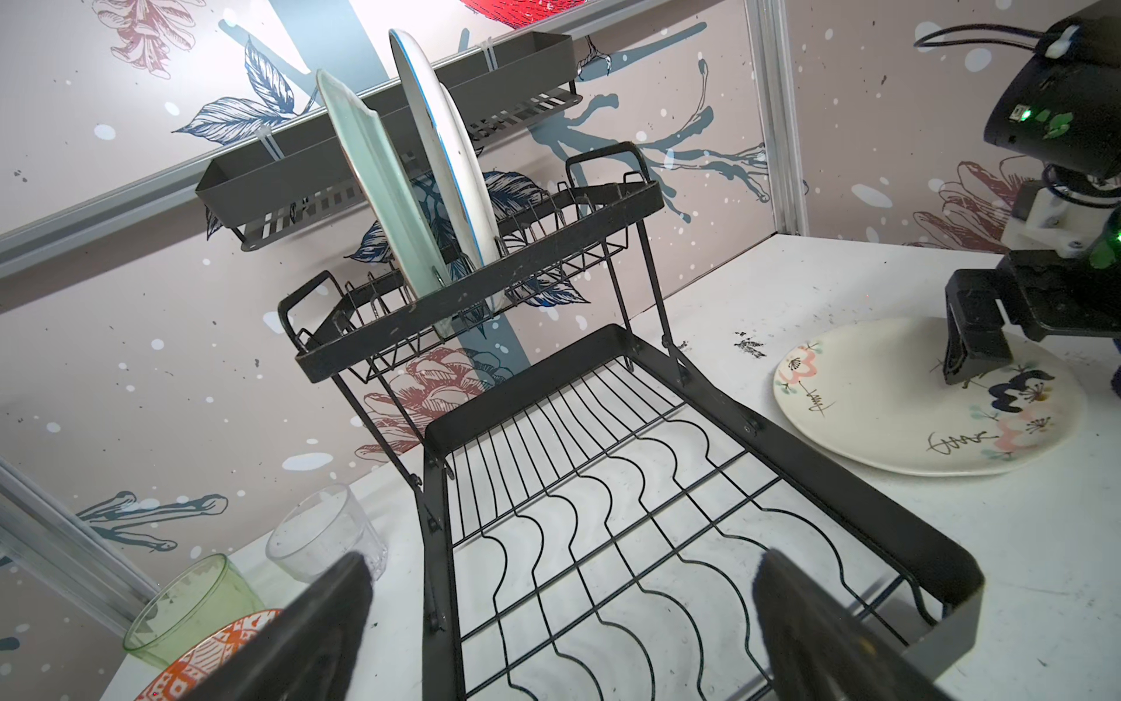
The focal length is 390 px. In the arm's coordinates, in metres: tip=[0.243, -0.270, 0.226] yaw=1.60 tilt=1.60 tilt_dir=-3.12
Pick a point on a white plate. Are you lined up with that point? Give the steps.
White plate: pixel (449, 152)
Going straight down, the gripper lands: below the picture
Offset right in the picture ≈ -0.028 m
Offset up in the picture ≈ 0.189 m
Picture right, in the arm's axes = (cos(yaw), sin(yaw)) = (cos(1.60), sin(1.60)) = (-0.029, 1.000)
Picture up, in the arm's axes = (-sin(yaw), cos(yaw)) = (-1.000, -0.029)
Move = offset right * picture right + offset up * picture up = -0.028 * (-0.029, 1.000) + 0.189 * (-1.000, -0.029) = (-0.188, -0.033) m
Goal = tip + move = (0.243, -0.270) + (-0.188, -0.033) = (0.055, -0.303) m
Distance to move = sqrt((-0.188)^2 + (-0.033)^2) = 0.191 m
Lined up (within 0.02 m)? 0.191 >= 0.02, so no
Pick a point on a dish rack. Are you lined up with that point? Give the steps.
Dish rack: pixel (609, 492)
Going straight down, the gripper lands: below the picture
Offset right in the picture ≈ -0.018 m
Offset up in the picture ≈ 0.220 m
Picture right, in the arm's axes = (cos(yaw), sin(yaw)) = (cos(1.60), sin(1.60)) = (-0.029, 1.000)
Picture up, in the arm's axes = (-sin(yaw), cos(yaw)) = (-1.000, -0.029)
Move = offset right * picture right + offset up * picture up = -0.018 * (-0.029, 1.000) + 0.220 * (-1.000, -0.029) = (-0.219, -0.024) m
Goal = tip + move = (0.243, -0.270) + (-0.219, -0.024) = (0.024, -0.294) m
Distance to move = sqrt((-0.219)^2 + (-0.024)^2) = 0.220 m
Lined up (within 0.02 m)? 0.220 >= 0.02, so no
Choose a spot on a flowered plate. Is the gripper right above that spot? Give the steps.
Flowered plate: pixel (188, 675)
Going straight down, the gripper lands: below the picture
Offset right in the picture ≈ -0.347 m
Offset up in the picture ≈ 0.109 m
Picture right, in the arm's axes = (cos(yaw), sin(yaw)) = (cos(1.60), sin(1.60)) = (-0.029, 1.000)
Picture up, in the arm's axes = (-sin(yaw), cos(yaw)) = (-1.000, -0.029)
Move = offset right * picture right + offset up * picture up = -0.347 * (-0.029, 1.000) + 0.109 * (-1.000, -0.029) = (-0.099, -0.350) m
Goal = tip + move = (0.243, -0.270) + (-0.099, -0.350) = (0.144, -0.620) m
Distance to move = sqrt((-0.099)^2 + (-0.350)^2) = 0.364 m
Lined up (within 0.02 m)? 0.364 >= 0.02, so no
